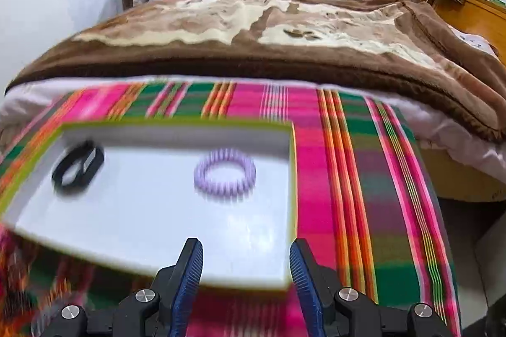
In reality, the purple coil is 5.4 centimetres wide.
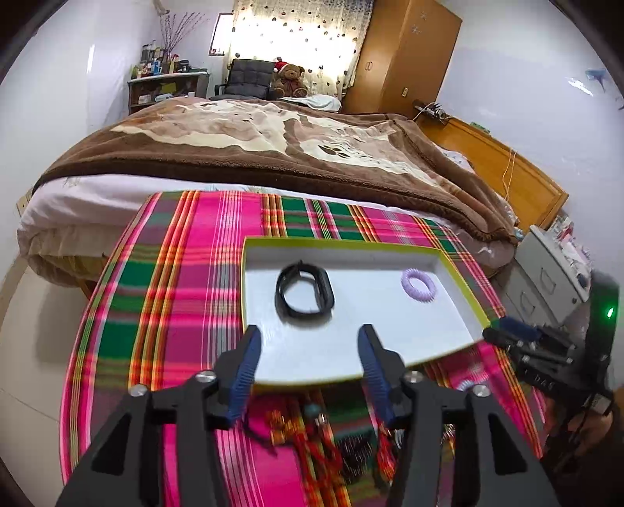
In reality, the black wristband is 5.3 centimetres wide.
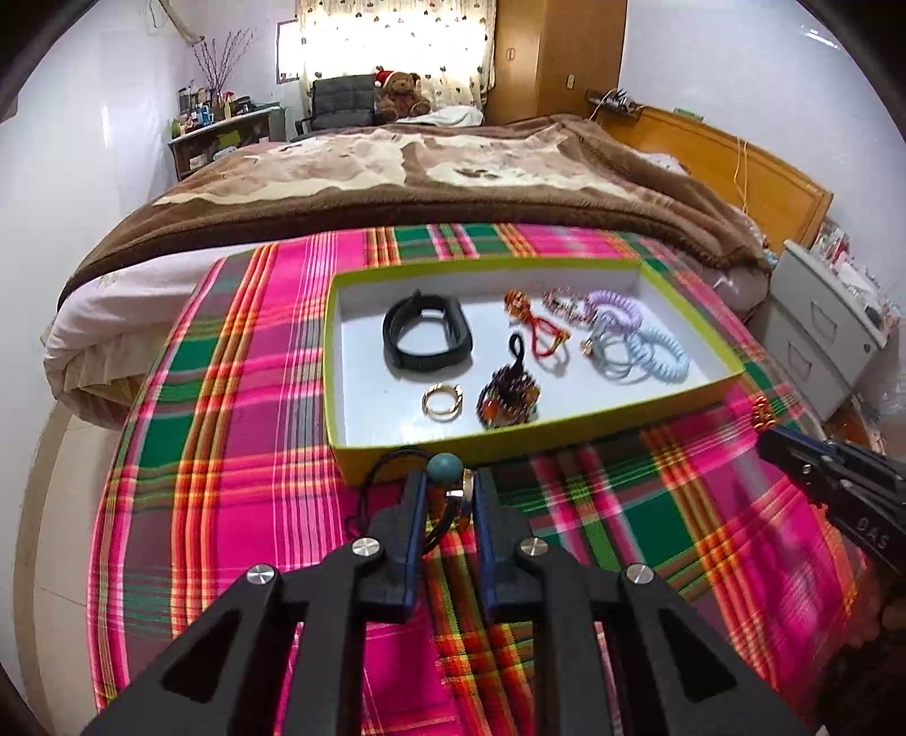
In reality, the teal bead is 1.3 centimetres wide.
